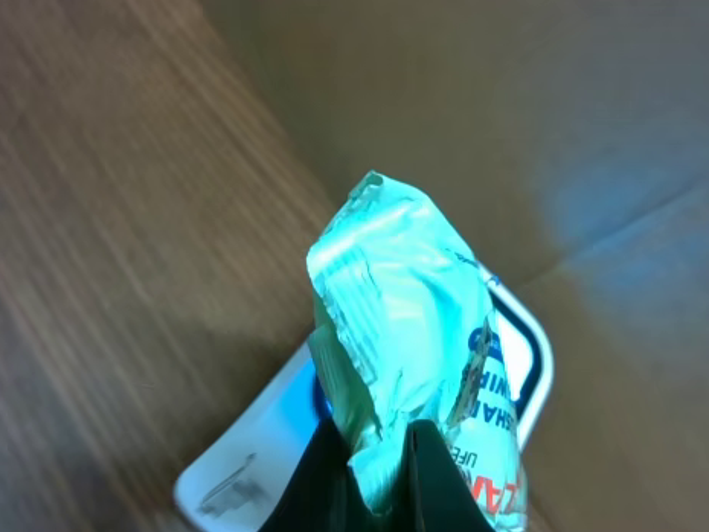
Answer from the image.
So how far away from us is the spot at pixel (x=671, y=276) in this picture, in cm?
18.2

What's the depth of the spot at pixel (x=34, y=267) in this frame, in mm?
203

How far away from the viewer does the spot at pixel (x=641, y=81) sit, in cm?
16.9

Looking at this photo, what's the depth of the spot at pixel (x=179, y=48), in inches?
11.5

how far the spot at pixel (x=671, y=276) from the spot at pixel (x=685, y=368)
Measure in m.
0.039

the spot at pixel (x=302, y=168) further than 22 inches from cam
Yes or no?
no

